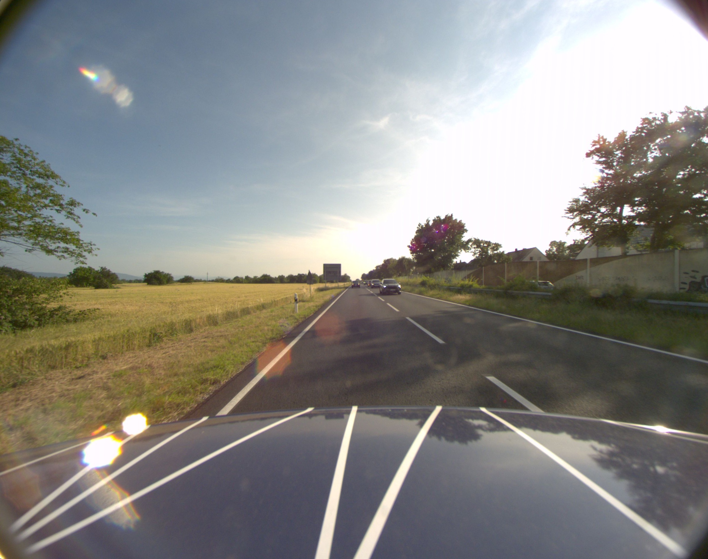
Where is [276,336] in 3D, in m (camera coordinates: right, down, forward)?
(-2.39, 1.65, 7.53)

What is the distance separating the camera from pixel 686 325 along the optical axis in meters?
6.06

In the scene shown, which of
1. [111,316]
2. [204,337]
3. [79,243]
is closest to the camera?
[204,337]

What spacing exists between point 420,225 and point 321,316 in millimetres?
68136

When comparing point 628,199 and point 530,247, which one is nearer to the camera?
point 628,199

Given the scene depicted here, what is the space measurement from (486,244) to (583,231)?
907 inches

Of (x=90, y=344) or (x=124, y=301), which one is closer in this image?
(x=90, y=344)

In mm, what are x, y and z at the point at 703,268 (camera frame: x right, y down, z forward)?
(21015, -814, 15000)

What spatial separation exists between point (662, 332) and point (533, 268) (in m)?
27.1

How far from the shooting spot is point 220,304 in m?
19.1

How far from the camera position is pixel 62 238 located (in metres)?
9.48

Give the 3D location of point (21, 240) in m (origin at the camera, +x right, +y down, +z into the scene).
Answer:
(-11.14, -1.38, 8.30)

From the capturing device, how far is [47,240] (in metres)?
8.91

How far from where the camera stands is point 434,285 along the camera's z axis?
2657 centimetres

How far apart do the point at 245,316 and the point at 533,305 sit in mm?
15108

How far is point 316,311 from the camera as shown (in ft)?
43.9

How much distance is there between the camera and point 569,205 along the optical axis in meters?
26.1

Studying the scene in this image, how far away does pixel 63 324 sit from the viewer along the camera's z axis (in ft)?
32.3

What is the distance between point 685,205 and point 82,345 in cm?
3820

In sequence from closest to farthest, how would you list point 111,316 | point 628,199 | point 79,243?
point 79,243, point 111,316, point 628,199

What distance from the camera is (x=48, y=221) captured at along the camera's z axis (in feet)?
35.3

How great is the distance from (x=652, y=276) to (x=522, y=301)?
13.7 m

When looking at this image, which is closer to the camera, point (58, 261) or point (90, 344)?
point (90, 344)
